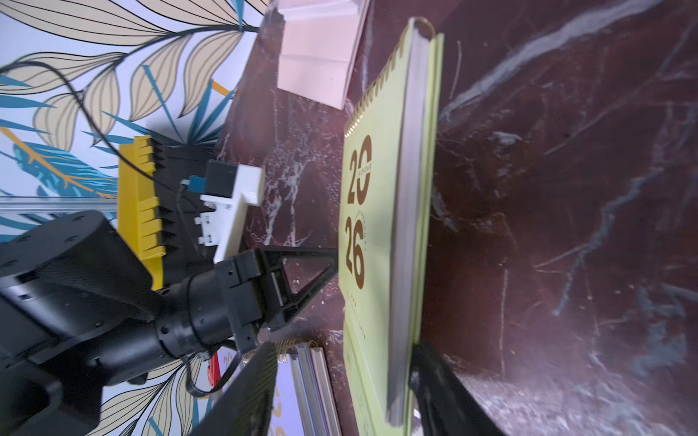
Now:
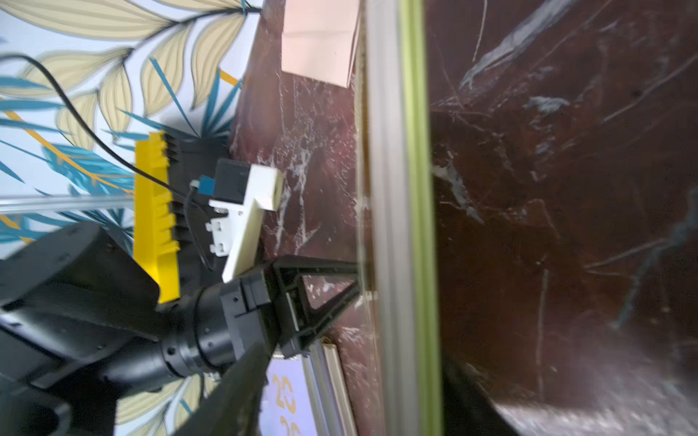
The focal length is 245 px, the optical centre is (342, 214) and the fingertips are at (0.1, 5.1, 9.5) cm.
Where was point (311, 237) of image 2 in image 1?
[301, 244]
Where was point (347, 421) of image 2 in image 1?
[332, 421]
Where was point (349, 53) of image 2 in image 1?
[345, 80]
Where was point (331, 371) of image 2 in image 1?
[318, 374]
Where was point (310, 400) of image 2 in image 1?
[298, 402]
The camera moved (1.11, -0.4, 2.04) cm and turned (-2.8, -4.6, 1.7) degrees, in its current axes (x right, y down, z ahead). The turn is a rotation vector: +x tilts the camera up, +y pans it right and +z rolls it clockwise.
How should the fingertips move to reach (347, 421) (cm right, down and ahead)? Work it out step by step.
Same point in image 1: (332, 421)
Lens distortion: small
With the camera's turn undone = (332, 421) rotated by (2.8, 4.6, -1.7) degrees = (357, 401)
Disparity in y = 401 − 421 = -20 px
Pixels from centre = 401 − 214 = 187 px
Depth = (focal length × move down − pixels from centre × move ahead) ÷ disparity = (245 × (-0.4) − 187 × 2.04) ÷ (-20) = (-98 − 381.48) ÷ (-20) = -479.48 ÷ (-20) = 24.0 cm
Right of the camera ≈ 0.5 cm
Down from the camera ≈ 18.9 cm
From the fingertips = (right, down, depth) − fingertips = (0.5, 18.9, 24.0) − (0.1, 5.1, 9.5) = (0.4, 13.8, 14.5) cm
Would the fingertips close on that exact spot? no
